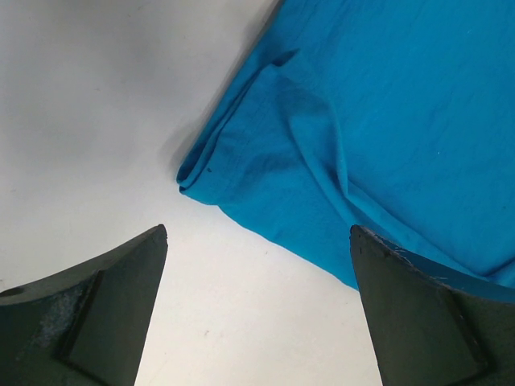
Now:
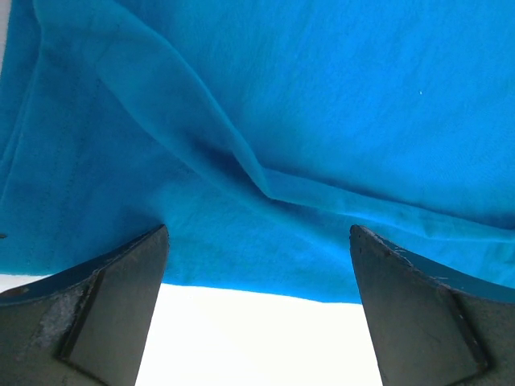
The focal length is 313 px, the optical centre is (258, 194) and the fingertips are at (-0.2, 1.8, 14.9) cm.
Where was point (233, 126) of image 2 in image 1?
[341, 145]
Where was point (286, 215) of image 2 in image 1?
[346, 210]
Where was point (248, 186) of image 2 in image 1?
[333, 184]
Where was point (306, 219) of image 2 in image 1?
[354, 217]
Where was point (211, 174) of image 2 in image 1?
[316, 169]
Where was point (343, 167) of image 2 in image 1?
[383, 190]
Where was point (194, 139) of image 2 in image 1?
[314, 148]
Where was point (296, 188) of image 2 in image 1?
[358, 196]
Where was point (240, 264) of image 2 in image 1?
[308, 237]
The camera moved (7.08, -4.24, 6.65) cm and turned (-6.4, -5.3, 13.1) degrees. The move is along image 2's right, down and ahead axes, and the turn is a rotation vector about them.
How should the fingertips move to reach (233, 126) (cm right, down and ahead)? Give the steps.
In image 1: (341, 145)
Lens distortion: small
Without the rotation = (341, 145) rotated by (6.4, 5.3, -13.1) degrees = (357, 85)
Disparity in x = 357 − 233 = 124 px
Pixels from centre = 357 − 258 = 99 px
Depth = (focal length × move right − pixels from centre × move ahead) ÷ disparity = (313 × 7.08 − 99 × 6.65) ÷ 124 = (2216.04 − 658.35) ÷ 124 = 1557.69 ÷ 124 = 12.6 cm
Right of the camera = (x − centre x) × depth ÷ focal length = (233 − 258) × 12.6 ÷ 313 = -1.0 cm
Down from the camera = (y − centre y) × depth ÷ focal length = (126 − 194) × 12.6 ÷ 313 = -2.7 cm
Offset = (right, down, depth) − fingertips = (-1.0, -2.7, 12.6) − (-0.2, 1.8, 14.9) = (-0.8, -4.5, -2.3) cm
Between the fingers? no
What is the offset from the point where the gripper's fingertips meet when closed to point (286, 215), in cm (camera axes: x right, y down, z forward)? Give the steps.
In image 1: (346, 210)
Lens distortion: small
Without the rotation = (346, 210) rotated by (6.4, 5.3, -13.1) degrees = (376, 151)
Disparity in x = 376 − 286 = 90 px
Pixels from centre = 376 − 258 = 118 px
Depth = (focal length × move right − pixels from centre × move ahead) ÷ disparity = (313 × 7.08 − 118 × 6.65) ÷ 90 = (2216.04 − 784.7) ÷ 90 = 1431.34 ÷ 90 = 15.9 cm
Right of the camera = (x − centre x) × depth ÷ focal length = (286 − 258) × 15.9 ÷ 313 = 1.4 cm
Down from the camera = (y − centre y) × depth ÷ focal length = (215 − 194) × 15.9 ÷ 313 = 1.1 cm
Offset = (right, down, depth) − fingertips = (1.4, 1.1, 15.9) − (-0.2, 1.8, 14.9) = (1.6, -0.7, 1.0) cm
Between the fingers? maybe
